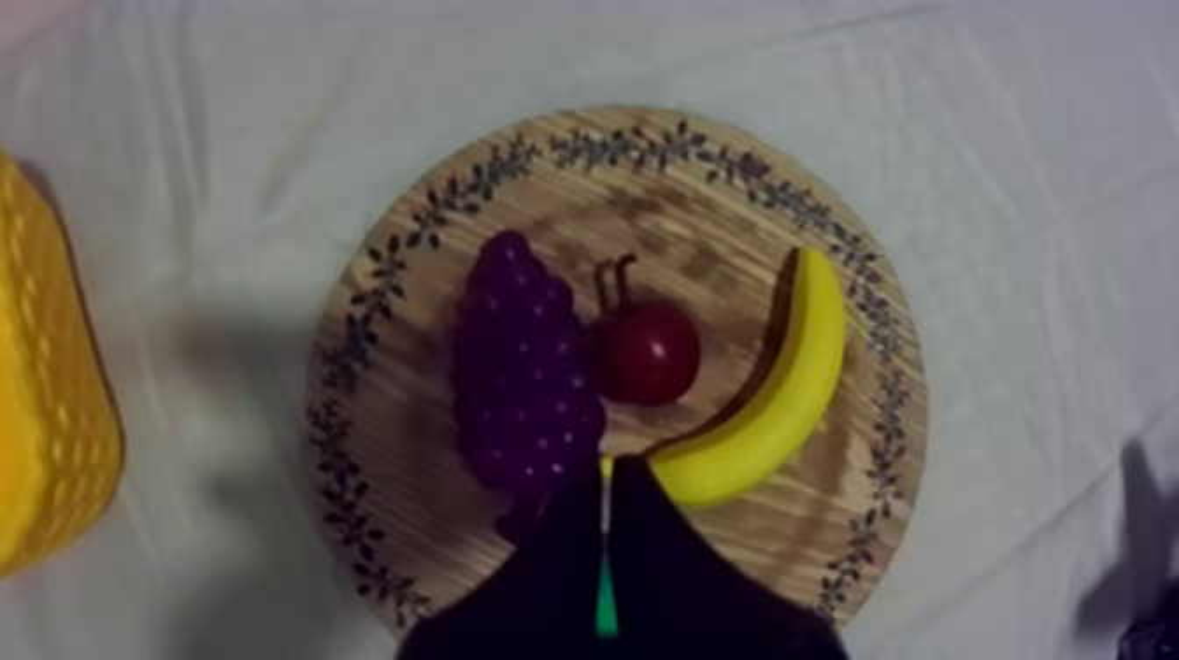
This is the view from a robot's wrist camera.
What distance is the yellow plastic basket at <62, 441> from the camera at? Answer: 0.22 meters
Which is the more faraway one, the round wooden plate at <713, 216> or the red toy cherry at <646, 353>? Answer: the round wooden plate
